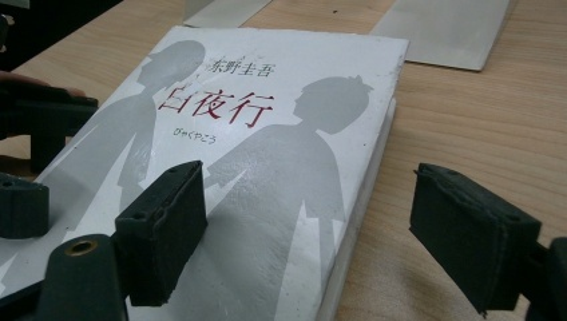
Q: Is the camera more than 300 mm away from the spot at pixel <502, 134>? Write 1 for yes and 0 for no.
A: 0
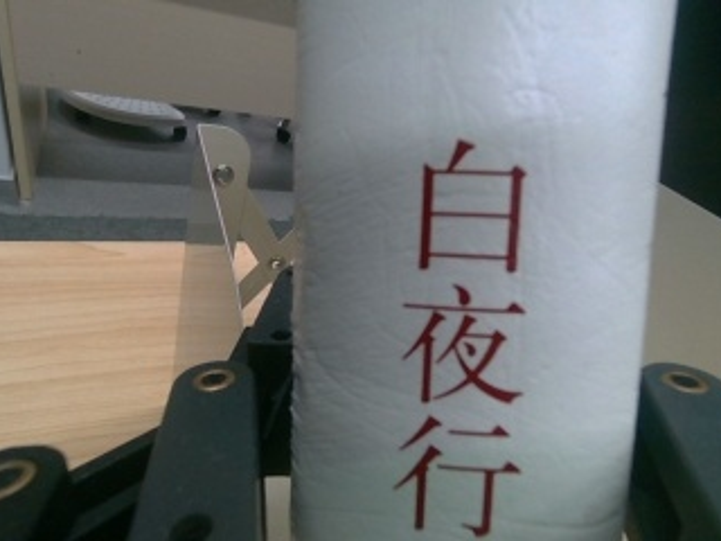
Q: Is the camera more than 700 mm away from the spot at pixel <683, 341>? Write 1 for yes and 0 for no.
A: 0
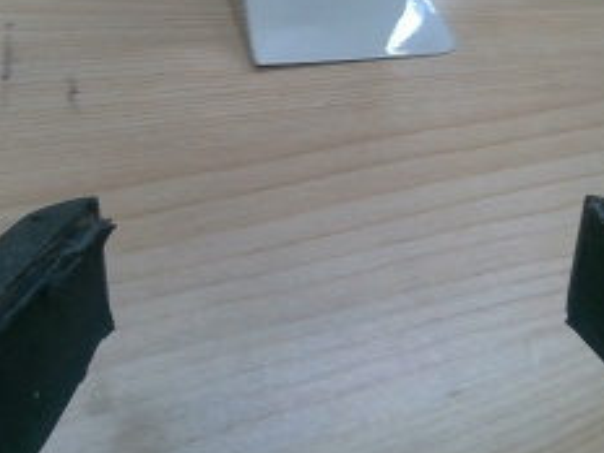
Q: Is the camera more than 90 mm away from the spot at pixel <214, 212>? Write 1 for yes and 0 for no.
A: 1
